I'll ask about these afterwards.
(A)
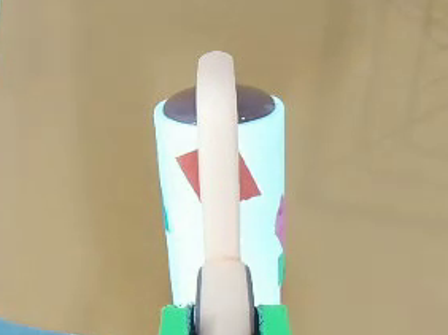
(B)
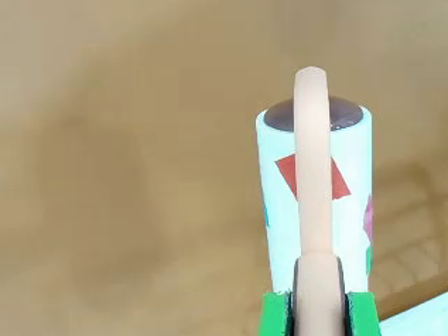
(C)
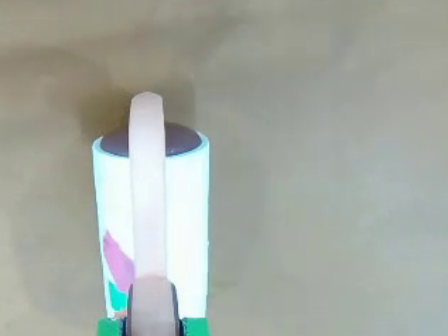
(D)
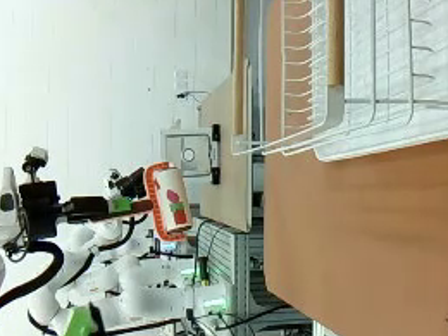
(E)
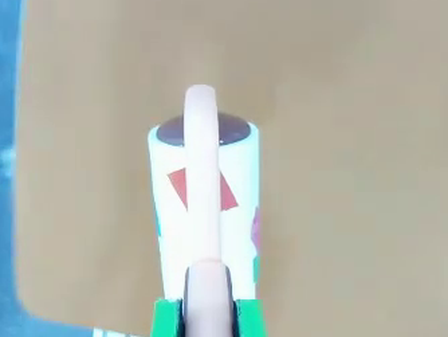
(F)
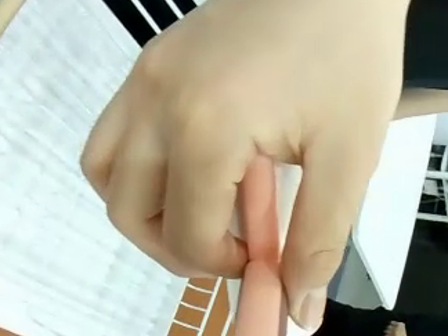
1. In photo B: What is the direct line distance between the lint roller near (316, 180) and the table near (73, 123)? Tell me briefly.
approx 23.7 cm
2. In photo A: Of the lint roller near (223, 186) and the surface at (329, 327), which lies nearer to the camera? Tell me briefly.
The lint roller near (223, 186), I think.
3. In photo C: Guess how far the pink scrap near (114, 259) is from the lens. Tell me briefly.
Around 16.7 cm.
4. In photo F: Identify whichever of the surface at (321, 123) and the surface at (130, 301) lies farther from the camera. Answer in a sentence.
The surface at (130, 301), it's more distant.
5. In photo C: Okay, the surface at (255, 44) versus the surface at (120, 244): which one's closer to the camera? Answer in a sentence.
I'd say the surface at (120, 244).
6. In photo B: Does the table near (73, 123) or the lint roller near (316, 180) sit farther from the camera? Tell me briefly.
Looks like the table.
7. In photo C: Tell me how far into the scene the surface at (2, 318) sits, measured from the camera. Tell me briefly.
Somewhere near 22.7 cm.
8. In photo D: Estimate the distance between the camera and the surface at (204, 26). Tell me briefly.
345.0 cm or so.
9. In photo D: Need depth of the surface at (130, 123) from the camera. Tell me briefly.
Looks like 334.1 cm.
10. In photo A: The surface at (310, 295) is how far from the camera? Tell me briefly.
Maybe 45.1 cm.
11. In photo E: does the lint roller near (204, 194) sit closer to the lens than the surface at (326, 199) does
Yes
